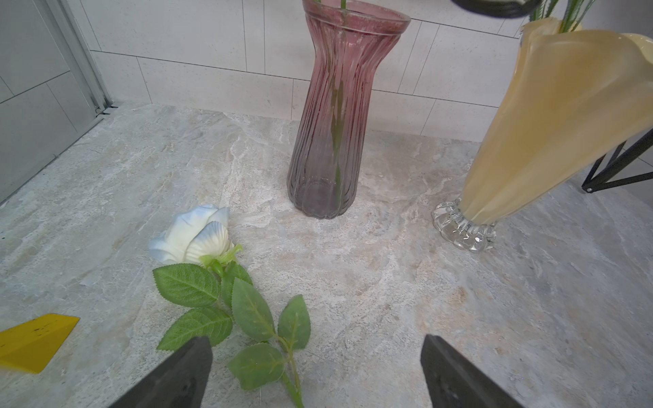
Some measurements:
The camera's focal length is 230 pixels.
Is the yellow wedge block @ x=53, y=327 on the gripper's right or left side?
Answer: Going by the photo, left.
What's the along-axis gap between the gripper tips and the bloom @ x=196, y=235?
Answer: 11.7 centimeters forward.
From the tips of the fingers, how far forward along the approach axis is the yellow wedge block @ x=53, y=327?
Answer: Approximately 6.3 centimeters.
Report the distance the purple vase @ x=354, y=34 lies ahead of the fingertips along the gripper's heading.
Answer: Around 17.9 centimeters forward.
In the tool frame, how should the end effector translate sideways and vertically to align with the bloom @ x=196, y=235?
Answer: The gripper should go 11.3 centimeters left and 2.5 centimeters down.
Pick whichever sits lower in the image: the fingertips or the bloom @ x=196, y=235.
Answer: In the image, the fingertips appear lower than the bloom @ x=196, y=235.
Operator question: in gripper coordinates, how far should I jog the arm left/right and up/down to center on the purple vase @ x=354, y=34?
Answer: It's 3.2 centimeters right and 12.7 centimeters up.
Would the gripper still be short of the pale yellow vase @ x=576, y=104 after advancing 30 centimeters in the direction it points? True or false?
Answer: false
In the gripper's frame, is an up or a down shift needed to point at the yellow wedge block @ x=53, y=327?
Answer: Go down.
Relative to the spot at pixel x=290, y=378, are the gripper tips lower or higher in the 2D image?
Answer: The gripper tips are higher in the 2D image.
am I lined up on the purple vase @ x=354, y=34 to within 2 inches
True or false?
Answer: false
